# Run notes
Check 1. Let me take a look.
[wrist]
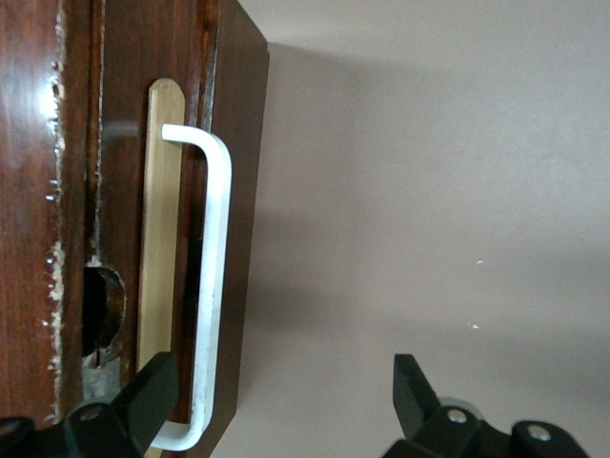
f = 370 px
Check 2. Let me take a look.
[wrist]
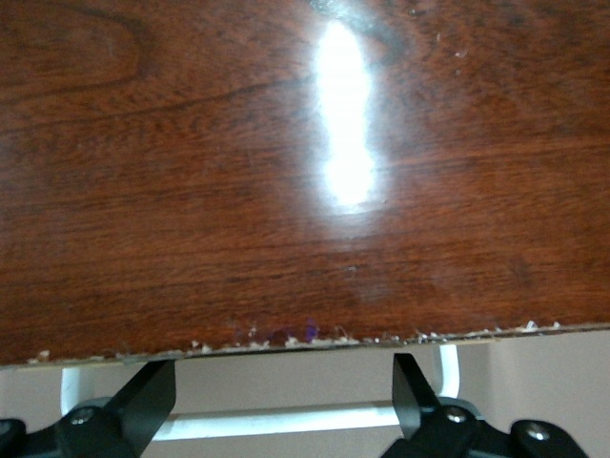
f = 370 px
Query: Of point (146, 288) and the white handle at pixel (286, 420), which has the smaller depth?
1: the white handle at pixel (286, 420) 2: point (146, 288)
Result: 2: point (146, 288)
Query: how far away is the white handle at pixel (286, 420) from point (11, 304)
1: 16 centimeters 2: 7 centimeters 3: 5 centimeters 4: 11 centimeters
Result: 4: 11 centimeters
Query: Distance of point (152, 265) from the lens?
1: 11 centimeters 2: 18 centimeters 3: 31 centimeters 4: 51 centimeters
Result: 1: 11 centimeters
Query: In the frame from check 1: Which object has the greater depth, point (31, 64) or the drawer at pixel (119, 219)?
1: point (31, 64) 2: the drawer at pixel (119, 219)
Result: 2: the drawer at pixel (119, 219)
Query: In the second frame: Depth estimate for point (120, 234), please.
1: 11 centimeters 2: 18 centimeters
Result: 1: 11 centimeters
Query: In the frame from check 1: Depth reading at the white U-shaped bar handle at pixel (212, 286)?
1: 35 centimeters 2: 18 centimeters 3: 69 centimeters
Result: 2: 18 centimeters
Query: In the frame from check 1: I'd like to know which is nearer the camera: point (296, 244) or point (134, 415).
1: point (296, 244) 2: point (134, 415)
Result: 2: point (134, 415)
